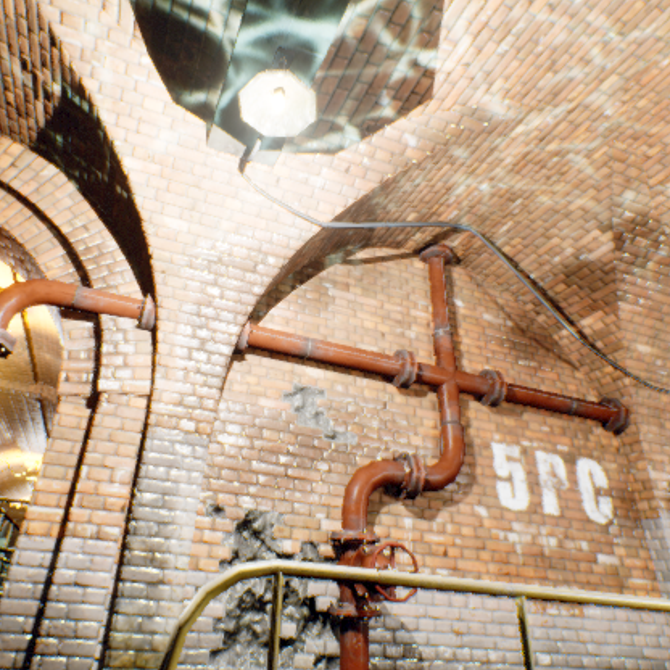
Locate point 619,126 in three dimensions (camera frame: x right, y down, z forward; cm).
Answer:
(230, -172, 438)

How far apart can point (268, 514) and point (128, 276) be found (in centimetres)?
227

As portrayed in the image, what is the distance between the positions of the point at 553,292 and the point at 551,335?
0.61 metres

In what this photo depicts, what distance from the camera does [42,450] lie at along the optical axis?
14085 millimetres

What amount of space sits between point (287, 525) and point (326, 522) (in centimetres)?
33

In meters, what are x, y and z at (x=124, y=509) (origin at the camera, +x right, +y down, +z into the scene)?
(-1.49, 1.22, 3.55)

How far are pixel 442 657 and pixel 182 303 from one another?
11.2 ft

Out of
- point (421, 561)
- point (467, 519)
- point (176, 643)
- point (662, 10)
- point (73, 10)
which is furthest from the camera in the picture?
point (467, 519)

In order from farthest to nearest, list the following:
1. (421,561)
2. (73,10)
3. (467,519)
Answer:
(467,519) > (421,561) > (73,10)

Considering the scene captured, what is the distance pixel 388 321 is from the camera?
212 inches

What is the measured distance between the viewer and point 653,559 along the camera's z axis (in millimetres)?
5493

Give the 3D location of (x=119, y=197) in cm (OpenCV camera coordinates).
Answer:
(-182, -116, 413)

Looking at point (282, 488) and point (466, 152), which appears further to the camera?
point (466, 152)

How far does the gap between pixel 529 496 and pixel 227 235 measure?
3.74 metres

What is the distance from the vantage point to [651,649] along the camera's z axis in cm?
506

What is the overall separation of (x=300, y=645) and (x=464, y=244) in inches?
164

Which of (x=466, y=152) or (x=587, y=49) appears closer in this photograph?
(x=587, y=49)

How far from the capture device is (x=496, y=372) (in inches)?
211

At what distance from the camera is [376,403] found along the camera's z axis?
16.1 feet

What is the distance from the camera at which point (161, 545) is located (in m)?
3.48

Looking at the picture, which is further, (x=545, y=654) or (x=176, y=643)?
(x=545, y=654)

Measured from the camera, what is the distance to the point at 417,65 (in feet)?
12.0

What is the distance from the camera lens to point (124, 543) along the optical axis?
3553mm
